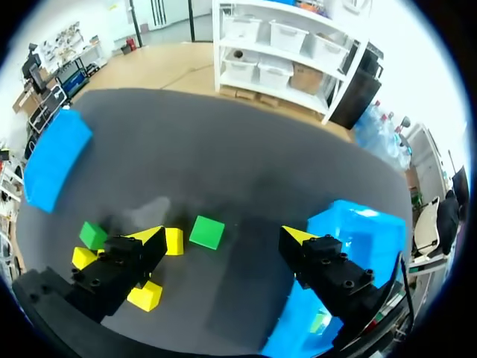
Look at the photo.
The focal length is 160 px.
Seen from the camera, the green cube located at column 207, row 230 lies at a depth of 15.3 cm.
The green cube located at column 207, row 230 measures 3.1 cm across.
